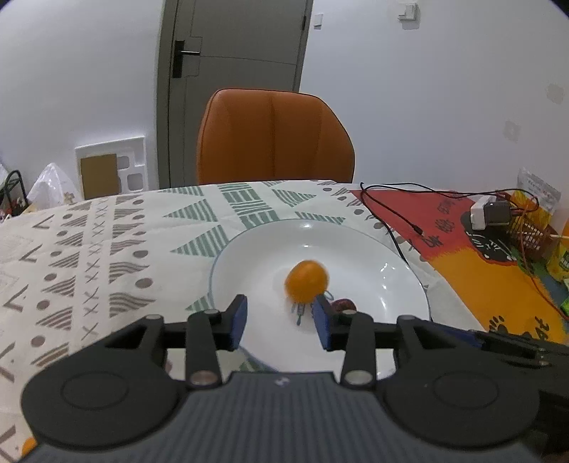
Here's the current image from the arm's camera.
Query: What's the depth of pixel (183,27) in this frame? No need to be exact. Use a full sentence.
Result: The estimated depth of pixel (183,27) from the camera is 1.05 m.
Query: What's the z-distance of pixel (477,266) from the camera? No need to be exact. Tell me briefly.
Result: By my estimate, pixel (477,266) is 0.37 m from the camera.
Query: Which has more distance from the camera: pixel (382,261) or pixel (253,53)? Use a full sentence.
Result: Between pixel (382,261) and pixel (253,53), the one that lies farther from the camera is pixel (253,53).
Query: What's the depth of pixel (305,155) in this frame? No need to be exact. Tell me briefly.
Result: The camera depth at pixel (305,155) is 0.76 m.
